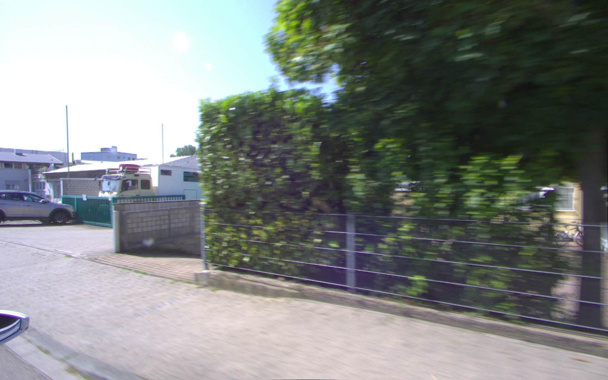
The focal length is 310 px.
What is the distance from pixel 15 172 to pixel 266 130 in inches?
2255

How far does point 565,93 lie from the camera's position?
2.85 meters

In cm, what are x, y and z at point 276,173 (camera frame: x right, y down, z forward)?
(-37, -28, 411)

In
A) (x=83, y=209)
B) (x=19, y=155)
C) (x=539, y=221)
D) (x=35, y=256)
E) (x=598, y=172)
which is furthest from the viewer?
(x=19, y=155)

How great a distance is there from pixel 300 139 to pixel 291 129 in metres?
0.48

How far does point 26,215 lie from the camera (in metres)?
15.4

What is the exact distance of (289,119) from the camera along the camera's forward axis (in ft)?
13.5

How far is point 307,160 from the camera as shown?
11.9 feet

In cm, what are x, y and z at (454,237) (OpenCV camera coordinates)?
(150, 40, 310)

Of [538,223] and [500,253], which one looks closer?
[500,253]

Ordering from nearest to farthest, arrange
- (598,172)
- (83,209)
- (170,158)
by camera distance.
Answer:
1. (598,172)
2. (83,209)
3. (170,158)

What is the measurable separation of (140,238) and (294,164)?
6298mm

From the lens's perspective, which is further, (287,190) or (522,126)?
(287,190)

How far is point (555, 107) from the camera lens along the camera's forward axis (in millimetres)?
2912

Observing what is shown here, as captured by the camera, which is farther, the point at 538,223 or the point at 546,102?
the point at 538,223

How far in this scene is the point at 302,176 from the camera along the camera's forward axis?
150 inches

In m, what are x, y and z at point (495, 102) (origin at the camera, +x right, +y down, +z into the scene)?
(1.79, -0.84, 2.91)

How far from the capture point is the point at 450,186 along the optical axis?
3.10 metres

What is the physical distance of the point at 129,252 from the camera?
792cm

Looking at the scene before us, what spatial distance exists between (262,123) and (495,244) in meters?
2.96

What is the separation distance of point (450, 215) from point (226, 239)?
307 centimetres

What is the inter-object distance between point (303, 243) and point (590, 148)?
3119mm

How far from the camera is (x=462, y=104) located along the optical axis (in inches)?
121
